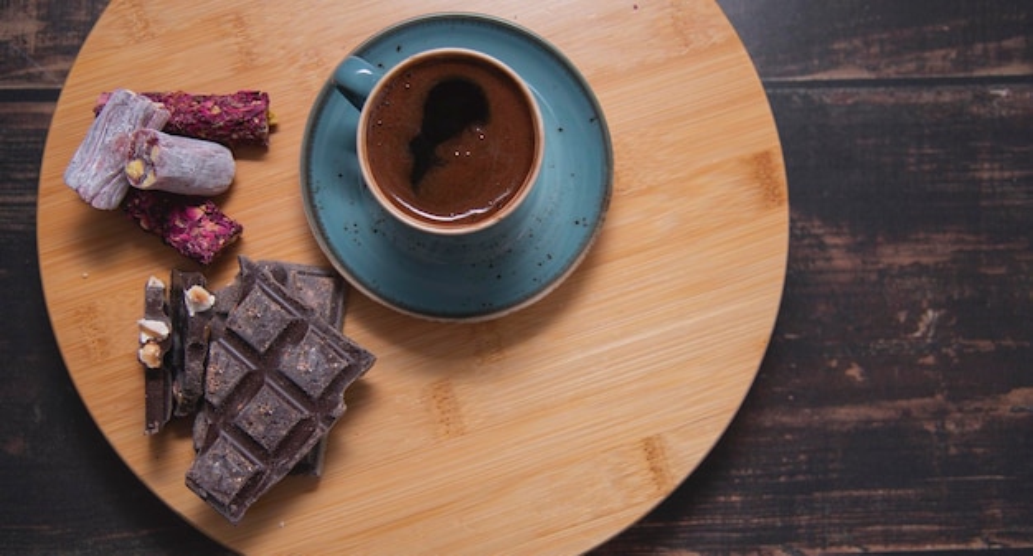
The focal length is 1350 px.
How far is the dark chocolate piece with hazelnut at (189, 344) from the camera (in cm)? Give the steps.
Endpoints: (190, 272), (192, 414)
True span ≈ 5.6 cm
Span in the image = √((192 − 190)² + (414 − 272)²) = 142 px
Depth = focal length × true span / span in the image = 1350 × 5.6 / 142 = 53.2 cm
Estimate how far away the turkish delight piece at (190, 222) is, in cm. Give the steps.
Endpoints: (131, 189), (224, 251)
True span ≈ 4.4 cm
Span in the image = √((224 − 131)² + (251 − 189)²) = 112 px
Depth = focal length × true span / span in the image = 1350 × 4.4 / 112 = 53.0 cm
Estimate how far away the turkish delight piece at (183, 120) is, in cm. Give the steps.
Endpoints: (95, 115), (270, 115)
True span ≈ 6.9 cm
Span in the image = 270 − 95 = 175 px
Depth = focal length × true span / span in the image = 1350 × 6.9 / 175 = 53.2 cm
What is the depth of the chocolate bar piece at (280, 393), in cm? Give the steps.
Endpoints: (331, 276), (196, 494)
True span ≈ 10.0 cm
Span in the image = √((331 − 196)² + (494 − 276)²) = 256 px
Depth = focal length × true span / span in the image = 1350 × 10.0 / 256 = 52.7 cm
